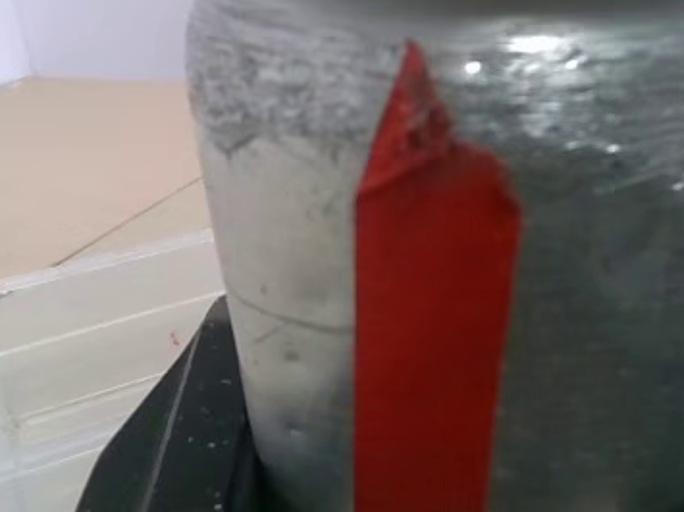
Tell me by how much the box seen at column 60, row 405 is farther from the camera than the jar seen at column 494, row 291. 19.0 centimeters, approximately.
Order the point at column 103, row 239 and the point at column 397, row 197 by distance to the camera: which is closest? The point at column 397, row 197 is the nearer one.
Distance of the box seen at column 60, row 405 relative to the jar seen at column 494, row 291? About 22.0 centimeters.
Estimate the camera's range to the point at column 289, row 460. Close to 6.3 centimeters.
